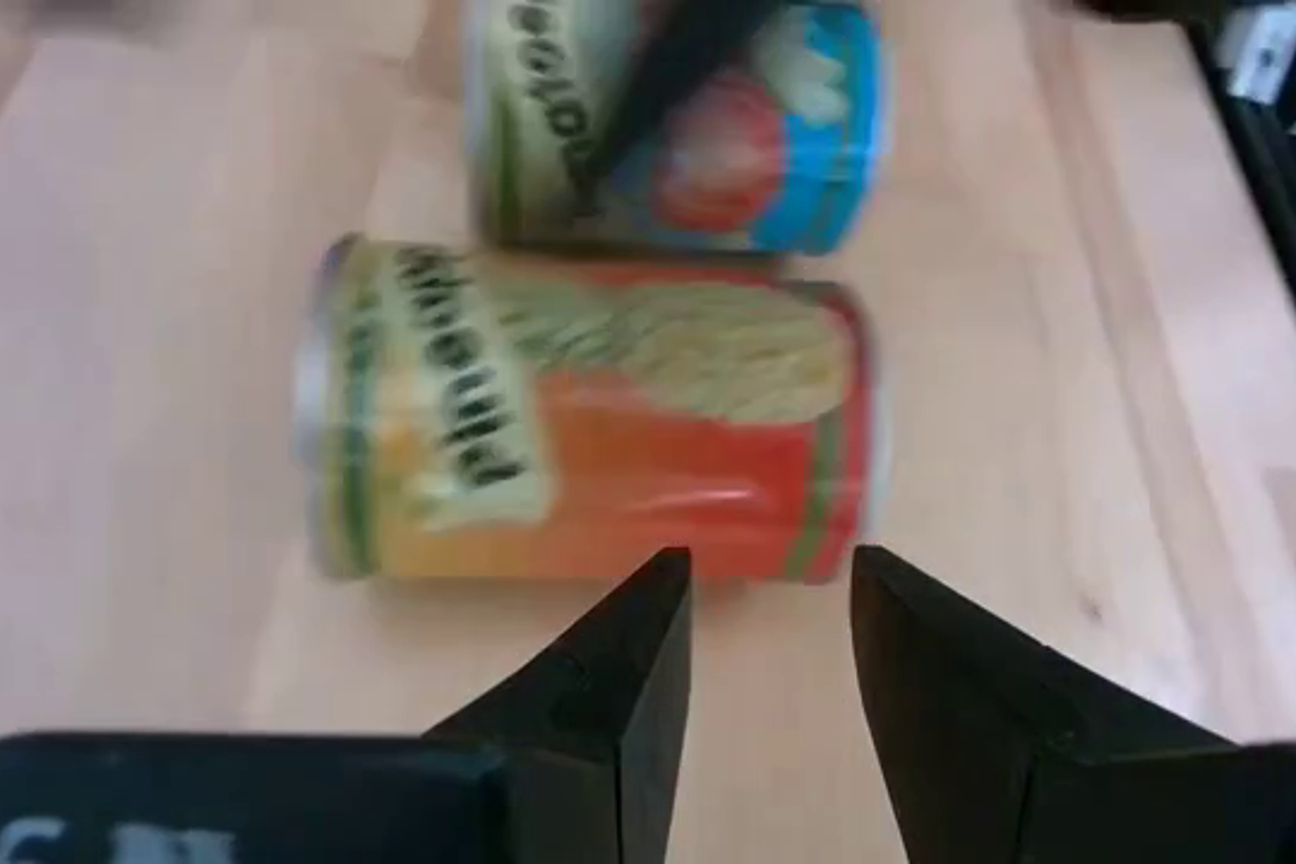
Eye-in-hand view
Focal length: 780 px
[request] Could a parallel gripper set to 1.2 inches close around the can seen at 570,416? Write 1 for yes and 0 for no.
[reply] 0
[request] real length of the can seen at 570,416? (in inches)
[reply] Approximately 4.0 inches.
